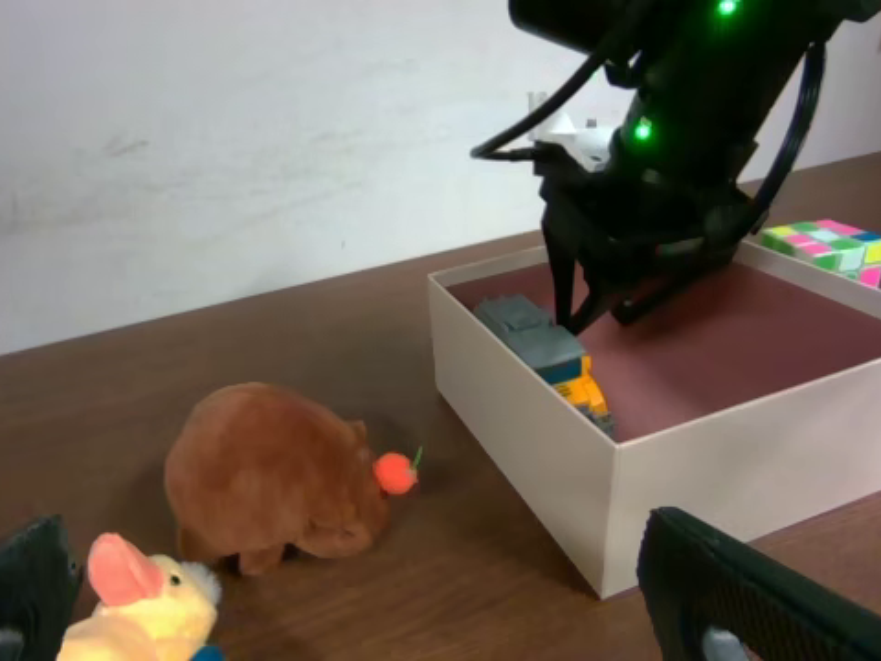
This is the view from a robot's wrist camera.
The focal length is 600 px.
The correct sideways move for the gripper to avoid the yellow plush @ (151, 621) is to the right.
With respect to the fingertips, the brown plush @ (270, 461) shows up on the left side of the frame.
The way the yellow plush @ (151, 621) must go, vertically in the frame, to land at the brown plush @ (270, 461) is up.
